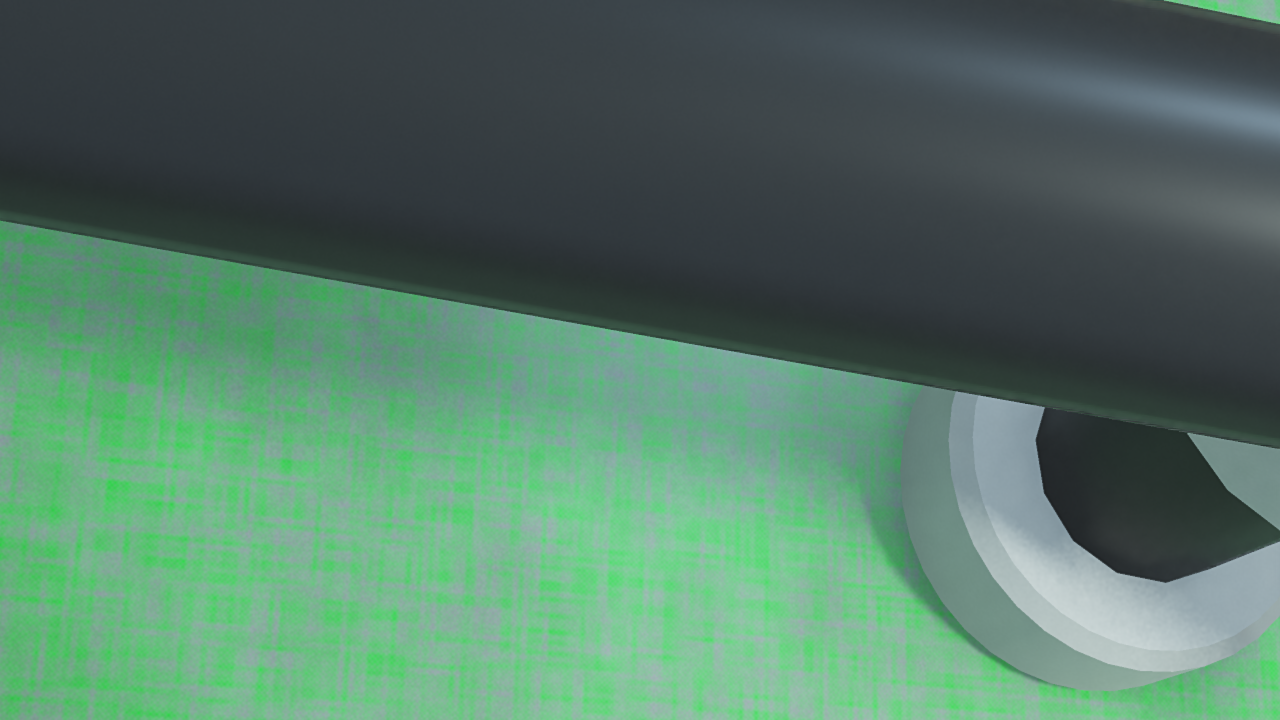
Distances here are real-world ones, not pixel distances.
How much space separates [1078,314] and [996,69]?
0.103 ft

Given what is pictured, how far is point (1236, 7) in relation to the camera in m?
0.57

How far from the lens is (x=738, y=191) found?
245mm

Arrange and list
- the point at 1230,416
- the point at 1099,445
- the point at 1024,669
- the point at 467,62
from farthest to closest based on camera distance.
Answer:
the point at 1024,669 > the point at 1099,445 > the point at 1230,416 > the point at 467,62

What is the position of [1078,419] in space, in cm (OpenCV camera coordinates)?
(9.5, 1.3, 45.5)

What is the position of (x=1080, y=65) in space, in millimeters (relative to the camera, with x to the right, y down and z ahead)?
(53, -35, 252)

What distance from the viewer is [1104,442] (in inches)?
17.52

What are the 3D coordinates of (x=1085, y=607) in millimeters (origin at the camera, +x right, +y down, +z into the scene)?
(98, 55, 465)

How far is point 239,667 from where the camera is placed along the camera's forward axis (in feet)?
1.45

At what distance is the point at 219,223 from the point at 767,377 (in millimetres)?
261

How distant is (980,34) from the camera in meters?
0.25

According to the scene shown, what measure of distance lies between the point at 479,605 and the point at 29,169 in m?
0.23

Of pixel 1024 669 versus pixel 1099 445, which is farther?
pixel 1024 669

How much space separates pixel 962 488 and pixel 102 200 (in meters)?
0.26

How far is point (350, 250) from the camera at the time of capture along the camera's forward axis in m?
0.25

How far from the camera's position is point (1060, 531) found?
1.537 ft

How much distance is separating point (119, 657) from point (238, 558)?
0.106 ft

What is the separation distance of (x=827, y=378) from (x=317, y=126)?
277mm

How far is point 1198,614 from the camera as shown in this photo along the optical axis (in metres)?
0.47

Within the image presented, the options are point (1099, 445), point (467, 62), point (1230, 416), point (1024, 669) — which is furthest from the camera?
point (1024, 669)

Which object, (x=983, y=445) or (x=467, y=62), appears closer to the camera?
(x=467, y=62)

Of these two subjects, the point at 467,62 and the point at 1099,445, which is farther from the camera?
the point at 1099,445

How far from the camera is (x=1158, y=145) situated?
0.25 metres
